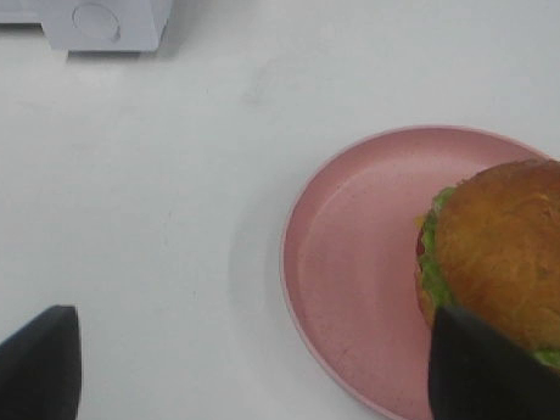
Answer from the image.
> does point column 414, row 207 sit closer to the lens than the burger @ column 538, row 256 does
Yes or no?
no
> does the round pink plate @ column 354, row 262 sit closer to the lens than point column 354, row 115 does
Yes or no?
yes
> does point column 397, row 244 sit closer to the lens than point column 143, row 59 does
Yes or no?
yes
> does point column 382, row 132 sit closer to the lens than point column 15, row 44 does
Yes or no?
yes
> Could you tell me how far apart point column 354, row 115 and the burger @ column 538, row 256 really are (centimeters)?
21.9 centimetres
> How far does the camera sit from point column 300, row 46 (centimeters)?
52.8 centimetres
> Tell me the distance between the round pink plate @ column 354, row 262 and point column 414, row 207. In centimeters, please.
6.1 centimetres
